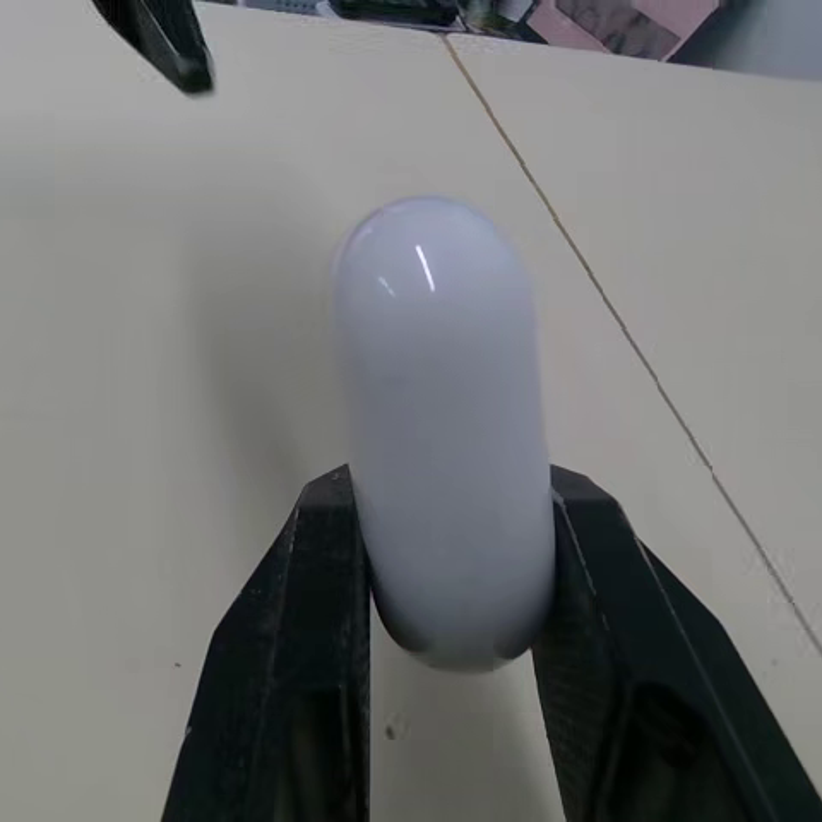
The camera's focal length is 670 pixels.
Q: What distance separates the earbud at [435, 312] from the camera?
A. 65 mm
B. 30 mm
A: A
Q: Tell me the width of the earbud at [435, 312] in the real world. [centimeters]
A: 2.0 cm
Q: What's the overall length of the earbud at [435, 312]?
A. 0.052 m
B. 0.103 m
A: A
